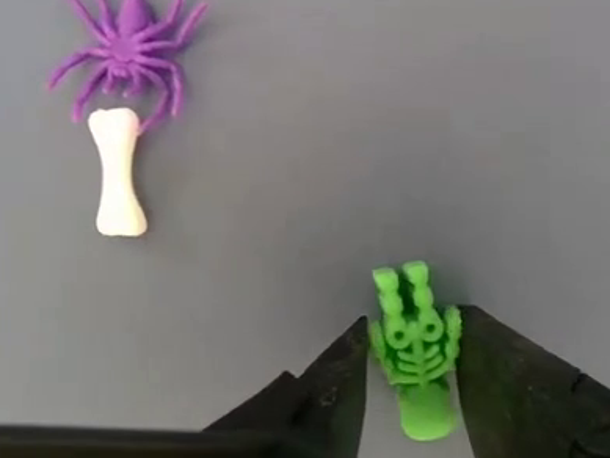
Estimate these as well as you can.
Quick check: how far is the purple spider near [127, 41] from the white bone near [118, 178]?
2.6 cm

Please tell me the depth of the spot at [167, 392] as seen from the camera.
11.5 cm

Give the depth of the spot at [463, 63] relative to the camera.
9.6 cm

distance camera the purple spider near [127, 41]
9.9 cm

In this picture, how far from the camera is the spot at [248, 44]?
10.1 cm

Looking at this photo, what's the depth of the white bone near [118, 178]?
10.3 cm

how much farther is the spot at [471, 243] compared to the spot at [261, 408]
3.6 cm

